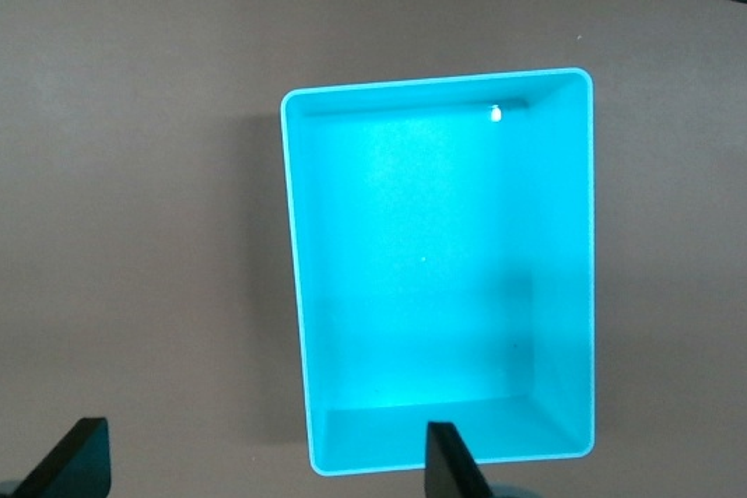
[request] is the bin at x=438, y=269 on the gripper's right side
Return a boolean.
[reply] True
[request] How far does the hand have to reach forward to get level with the bin at x=438, y=269? Tell me briefly.
[reply] Estimated 36.3 centimetres.
